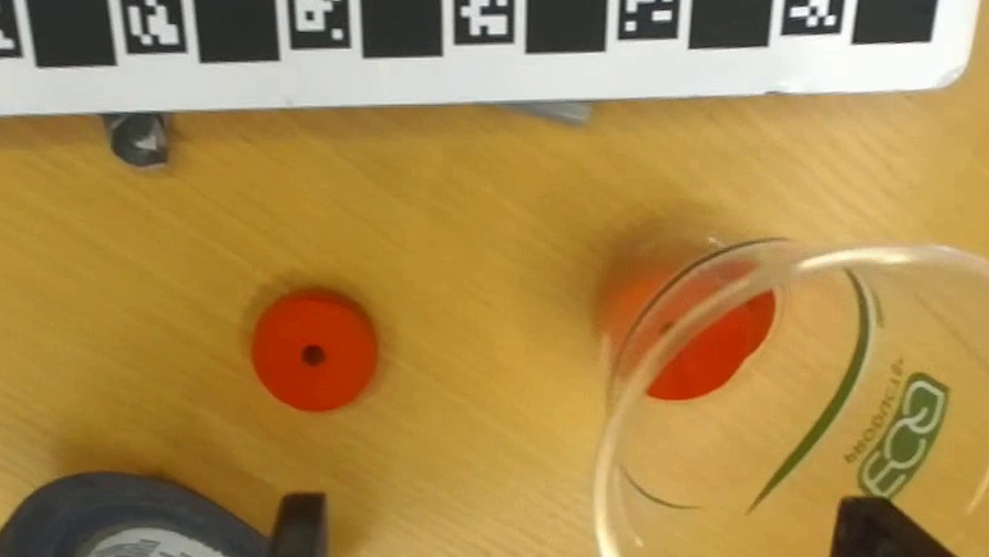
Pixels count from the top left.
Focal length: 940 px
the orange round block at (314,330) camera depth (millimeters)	272
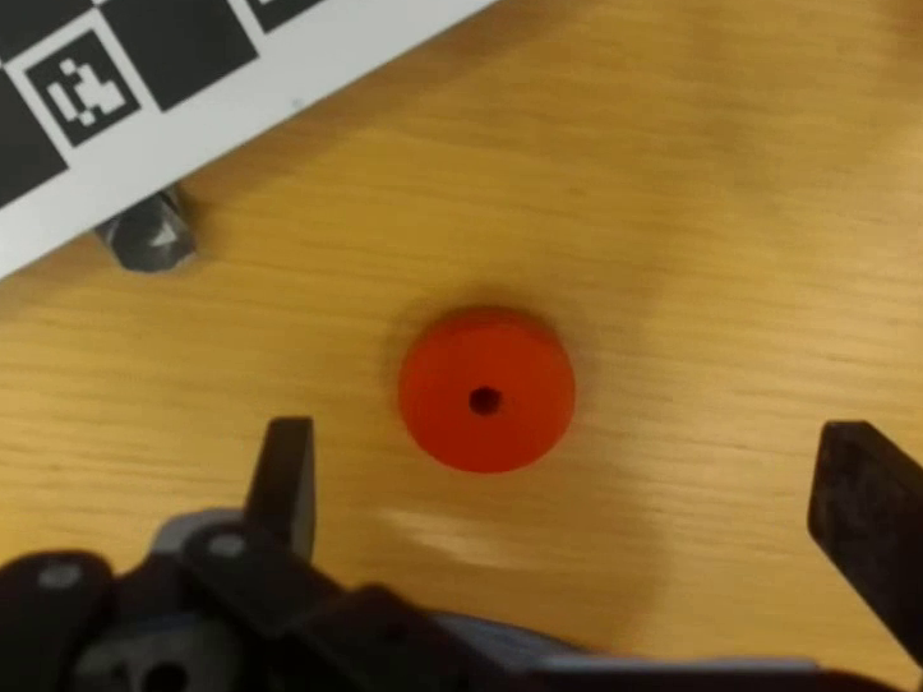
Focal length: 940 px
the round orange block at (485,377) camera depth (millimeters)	192
